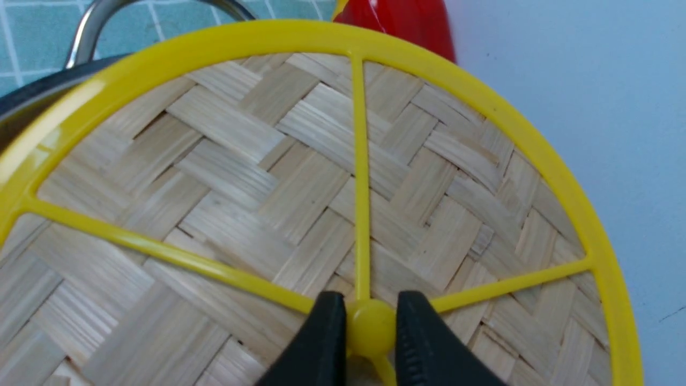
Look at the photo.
In camera coordinates, the surface at (x=314, y=368) has a depth of 0.082 m.
In camera coordinates, the surface at (x=394, y=298) has a depth of 0.122 m.
In camera coordinates, the surface at (x=298, y=335) has a depth of 0.094 m.
In camera coordinates, the surface at (x=453, y=306) has a depth of 0.126 m.
In camera coordinates, the surface at (x=389, y=325) has a depth of 0.111 m.
In camera coordinates, the surface at (x=294, y=303) has a depth of 0.114 m.
From the lens, the surface at (x=323, y=369) is about 0.081 m away.
The surface at (x=323, y=369) lies at a distance from the surface at (x=294, y=303) of about 0.034 m.
